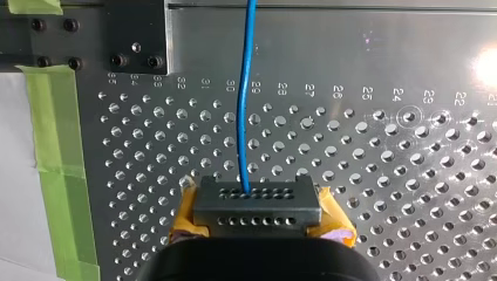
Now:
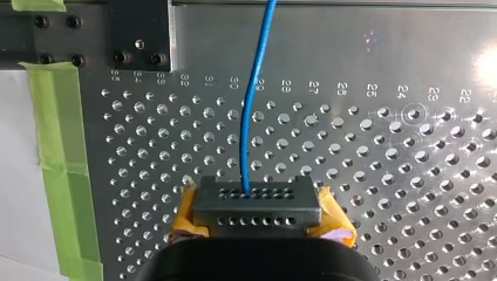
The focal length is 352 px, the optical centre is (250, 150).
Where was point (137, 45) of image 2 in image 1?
[134, 48]
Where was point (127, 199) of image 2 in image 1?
[123, 202]
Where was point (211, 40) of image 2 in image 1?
[207, 43]
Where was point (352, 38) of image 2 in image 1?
[347, 41]
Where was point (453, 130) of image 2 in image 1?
[448, 133]
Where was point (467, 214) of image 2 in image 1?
[462, 216]
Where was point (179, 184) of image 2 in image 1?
[176, 186]
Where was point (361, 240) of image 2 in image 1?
[357, 242]
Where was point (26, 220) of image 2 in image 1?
[23, 223]
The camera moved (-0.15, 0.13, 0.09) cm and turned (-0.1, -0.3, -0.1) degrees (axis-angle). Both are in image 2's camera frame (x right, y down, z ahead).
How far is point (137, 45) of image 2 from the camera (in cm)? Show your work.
In image 1: (134, 48)
Lens distortion: small
With the camera's turn undone = (134, 48) rotated by (0.1, 0.3, 0.1) degrees = (136, 47)
Disparity in y = 47 - 45 = 2 px, too small to triangulate
Estimated depth: about 27.1 cm
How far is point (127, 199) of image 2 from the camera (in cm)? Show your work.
In image 1: (123, 202)
Lens distortion: small
With the camera's turn undone = (123, 202) rotated by (0.1, 0.3, 0.1) degrees = (125, 201)
Disparity in x = 125 - 127 = -2 px, too small to triangulate
Estimated depth: about 32.2 cm
